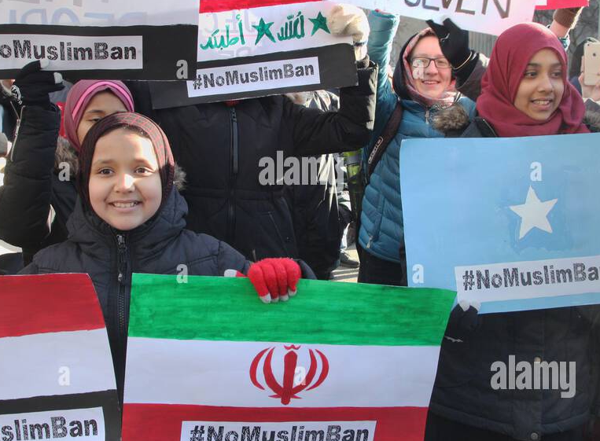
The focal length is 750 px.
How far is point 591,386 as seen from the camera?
248cm

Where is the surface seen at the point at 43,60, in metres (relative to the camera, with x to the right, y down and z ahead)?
(-0.90, -0.56, 2.62)

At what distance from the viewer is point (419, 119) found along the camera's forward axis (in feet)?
11.3

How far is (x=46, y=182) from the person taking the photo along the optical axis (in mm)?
2459

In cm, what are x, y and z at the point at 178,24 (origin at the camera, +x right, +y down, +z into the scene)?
(-44, -71, 272)

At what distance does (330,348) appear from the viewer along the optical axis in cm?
226

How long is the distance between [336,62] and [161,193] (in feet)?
3.79

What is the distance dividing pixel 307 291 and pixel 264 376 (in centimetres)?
30

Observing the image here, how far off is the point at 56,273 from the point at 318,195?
5.26 feet

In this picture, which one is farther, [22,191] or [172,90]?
[172,90]

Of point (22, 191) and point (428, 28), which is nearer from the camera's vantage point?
point (22, 191)

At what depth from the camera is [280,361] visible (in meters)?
2.26

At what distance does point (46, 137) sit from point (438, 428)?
1.60 metres

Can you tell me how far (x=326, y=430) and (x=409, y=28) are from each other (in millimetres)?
24266

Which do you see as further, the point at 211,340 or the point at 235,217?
the point at 235,217

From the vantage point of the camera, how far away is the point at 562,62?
2.44m

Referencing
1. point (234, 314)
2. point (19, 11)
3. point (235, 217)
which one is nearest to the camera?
point (234, 314)

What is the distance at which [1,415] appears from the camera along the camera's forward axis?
2263mm

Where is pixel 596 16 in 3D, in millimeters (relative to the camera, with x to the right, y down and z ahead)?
(14244, -9789, 35800)

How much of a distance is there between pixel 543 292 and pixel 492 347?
0.24 m

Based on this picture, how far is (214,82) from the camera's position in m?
3.09

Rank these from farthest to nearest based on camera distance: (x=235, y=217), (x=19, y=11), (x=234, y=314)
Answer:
(x=235, y=217), (x=19, y=11), (x=234, y=314)

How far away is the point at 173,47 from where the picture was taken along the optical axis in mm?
2712
